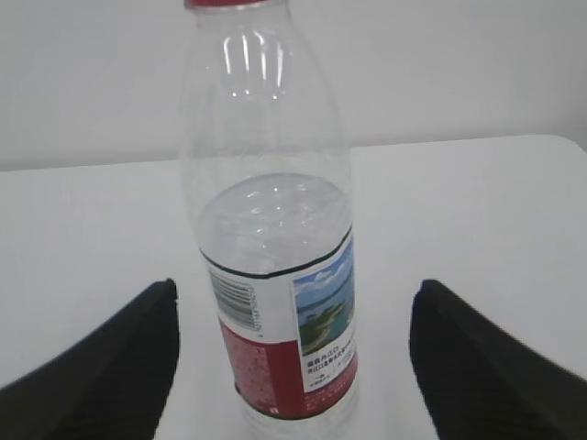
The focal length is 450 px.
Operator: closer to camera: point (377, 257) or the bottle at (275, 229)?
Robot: The bottle at (275, 229).
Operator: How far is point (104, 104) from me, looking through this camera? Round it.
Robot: 0.46m.
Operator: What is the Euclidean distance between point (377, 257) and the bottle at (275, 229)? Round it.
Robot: 0.20m.
